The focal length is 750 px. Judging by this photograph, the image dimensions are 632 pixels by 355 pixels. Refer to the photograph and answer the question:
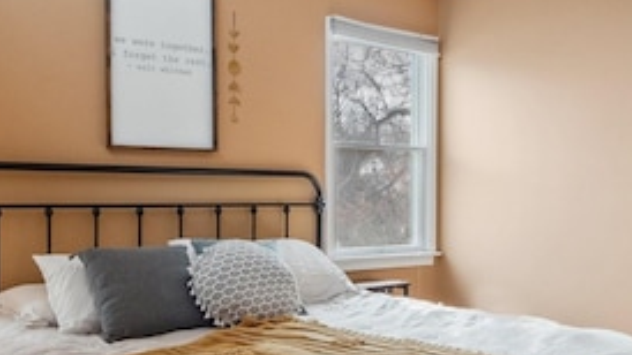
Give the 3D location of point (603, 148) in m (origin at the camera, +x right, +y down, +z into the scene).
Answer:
(1.51, -0.15, 4.05)

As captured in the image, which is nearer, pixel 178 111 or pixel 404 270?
pixel 178 111

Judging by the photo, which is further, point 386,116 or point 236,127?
point 386,116

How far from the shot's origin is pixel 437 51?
4.84 m

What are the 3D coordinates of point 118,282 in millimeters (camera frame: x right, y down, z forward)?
(-739, 392, 2735)

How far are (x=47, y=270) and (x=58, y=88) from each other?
2.87ft

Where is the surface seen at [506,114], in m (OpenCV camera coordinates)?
(1.12, -0.37, 4.52)

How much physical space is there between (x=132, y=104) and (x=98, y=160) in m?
0.32

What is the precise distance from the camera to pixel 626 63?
398 cm

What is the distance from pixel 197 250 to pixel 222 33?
1.29m

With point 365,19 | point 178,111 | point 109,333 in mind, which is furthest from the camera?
point 365,19

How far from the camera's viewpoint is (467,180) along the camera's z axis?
4716mm

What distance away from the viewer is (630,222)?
3.94 meters

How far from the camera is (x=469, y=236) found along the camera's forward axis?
4.69 meters

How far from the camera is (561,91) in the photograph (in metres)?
4.25

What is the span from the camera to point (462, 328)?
110 inches

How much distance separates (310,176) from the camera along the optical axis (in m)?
4.26

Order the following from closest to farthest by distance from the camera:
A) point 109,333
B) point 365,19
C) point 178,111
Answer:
1. point 109,333
2. point 178,111
3. point 365,19

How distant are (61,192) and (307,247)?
1212 mm

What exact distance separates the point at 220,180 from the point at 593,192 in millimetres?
1992

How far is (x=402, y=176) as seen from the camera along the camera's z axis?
15.9ft

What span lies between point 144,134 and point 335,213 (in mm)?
1370
